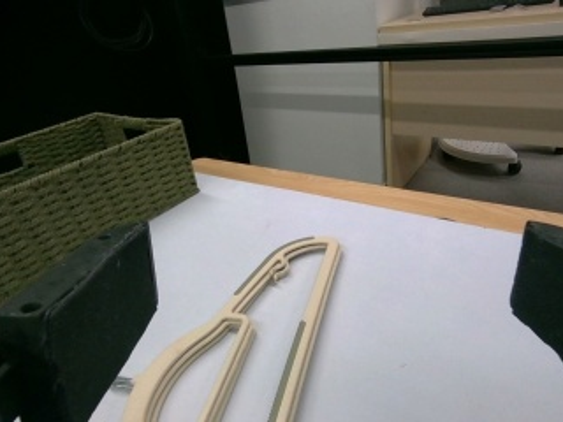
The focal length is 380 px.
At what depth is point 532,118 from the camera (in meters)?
1.235

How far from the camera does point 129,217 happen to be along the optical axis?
1.784 ft

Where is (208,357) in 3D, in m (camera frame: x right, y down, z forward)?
(-0.062, 0.126, 0.330)

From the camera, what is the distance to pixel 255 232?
0.497m

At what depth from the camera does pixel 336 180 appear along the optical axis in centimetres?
63.6

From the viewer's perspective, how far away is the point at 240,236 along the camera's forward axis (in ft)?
1.622

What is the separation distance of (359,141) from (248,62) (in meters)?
0.559

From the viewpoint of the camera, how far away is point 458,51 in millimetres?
1035

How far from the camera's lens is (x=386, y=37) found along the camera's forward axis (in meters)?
1.341

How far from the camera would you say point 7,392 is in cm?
6.1

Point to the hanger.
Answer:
[307, 334]

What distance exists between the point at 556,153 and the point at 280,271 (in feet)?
6.549

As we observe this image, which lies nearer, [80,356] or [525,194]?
[80,356]

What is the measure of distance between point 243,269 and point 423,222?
0.724 ft

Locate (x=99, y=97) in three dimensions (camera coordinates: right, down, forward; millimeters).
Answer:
(-550, -344, 1179)

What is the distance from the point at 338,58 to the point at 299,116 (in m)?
0.495

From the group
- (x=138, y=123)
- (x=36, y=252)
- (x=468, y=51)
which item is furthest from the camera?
(x=468, y=51)

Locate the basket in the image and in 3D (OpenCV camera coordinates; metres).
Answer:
(32, 189), at (-0.283, -0.025, 0.446)

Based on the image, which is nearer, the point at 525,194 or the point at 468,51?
the point at 468,51
